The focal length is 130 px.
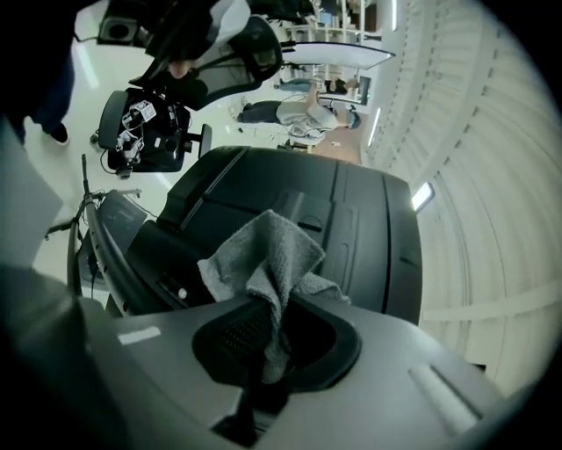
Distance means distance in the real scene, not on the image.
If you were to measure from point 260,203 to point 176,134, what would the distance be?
0.823 meters

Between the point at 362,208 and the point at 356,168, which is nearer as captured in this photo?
the point at 362,208

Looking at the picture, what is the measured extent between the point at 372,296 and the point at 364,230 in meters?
0.128

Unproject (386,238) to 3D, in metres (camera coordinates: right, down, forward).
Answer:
(0.224, 0.032, 0.237)

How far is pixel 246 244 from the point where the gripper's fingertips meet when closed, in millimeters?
44

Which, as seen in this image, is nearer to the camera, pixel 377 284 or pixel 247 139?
pixel 377 284

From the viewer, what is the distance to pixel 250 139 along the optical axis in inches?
83.22

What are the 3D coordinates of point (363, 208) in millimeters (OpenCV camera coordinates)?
(187, -33, 274)

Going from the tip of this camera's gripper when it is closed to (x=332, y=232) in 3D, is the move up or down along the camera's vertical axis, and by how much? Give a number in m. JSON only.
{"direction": "up", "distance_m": 0.042}

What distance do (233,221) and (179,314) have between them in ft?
0.793

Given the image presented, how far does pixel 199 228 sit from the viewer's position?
0.911 ft

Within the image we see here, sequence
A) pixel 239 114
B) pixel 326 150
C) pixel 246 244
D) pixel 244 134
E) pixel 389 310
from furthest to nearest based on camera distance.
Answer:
1. pixel 326 150
2. pixel 244 134
3. pixel 239 114
4. pixel 389 310
5. pixel 246 244

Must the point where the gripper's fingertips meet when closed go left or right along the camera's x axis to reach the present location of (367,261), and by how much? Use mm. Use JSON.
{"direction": "right", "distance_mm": 166}

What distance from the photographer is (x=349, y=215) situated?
0.171 meters

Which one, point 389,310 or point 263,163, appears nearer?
point 389,310

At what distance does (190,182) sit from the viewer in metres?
0.336

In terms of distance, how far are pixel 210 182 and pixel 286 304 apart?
1.231ft

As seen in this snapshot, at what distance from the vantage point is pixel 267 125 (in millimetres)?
2425

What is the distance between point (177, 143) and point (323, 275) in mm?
992

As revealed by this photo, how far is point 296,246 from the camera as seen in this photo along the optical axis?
10.5 centimetres

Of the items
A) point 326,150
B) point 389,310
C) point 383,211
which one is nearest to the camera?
point 389,310

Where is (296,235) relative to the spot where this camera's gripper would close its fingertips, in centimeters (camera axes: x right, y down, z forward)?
(1.9, -4.3, -0.1)

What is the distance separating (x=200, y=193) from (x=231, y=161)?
0.152 metres

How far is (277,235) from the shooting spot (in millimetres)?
104

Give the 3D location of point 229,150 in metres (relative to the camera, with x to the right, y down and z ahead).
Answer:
(-0.181, -0.257, 0.419)

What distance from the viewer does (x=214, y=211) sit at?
0.985 feet

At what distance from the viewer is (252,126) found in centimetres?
202.4
